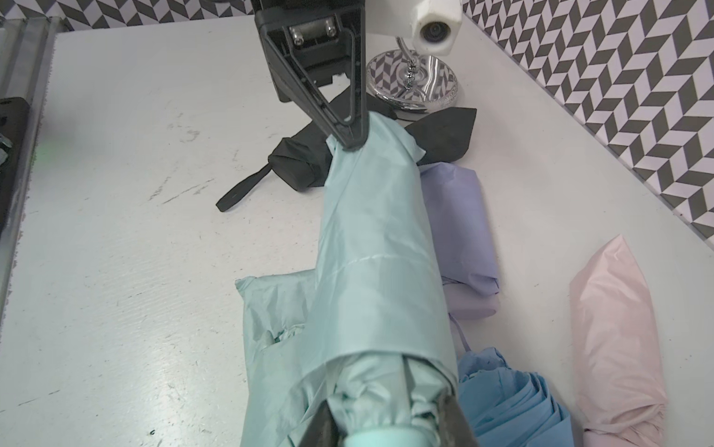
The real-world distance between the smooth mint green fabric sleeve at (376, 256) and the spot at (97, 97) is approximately 20 inches.
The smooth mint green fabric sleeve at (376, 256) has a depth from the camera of 5 inches.
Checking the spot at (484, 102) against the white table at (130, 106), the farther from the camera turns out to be the spot at (484, 102).
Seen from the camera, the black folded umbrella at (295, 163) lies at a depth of 14 inches.
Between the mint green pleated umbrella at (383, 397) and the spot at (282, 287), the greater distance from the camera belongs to the spot at (282, 287).
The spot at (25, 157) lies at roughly 14 inches from the camera.
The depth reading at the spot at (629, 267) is 12 inches.
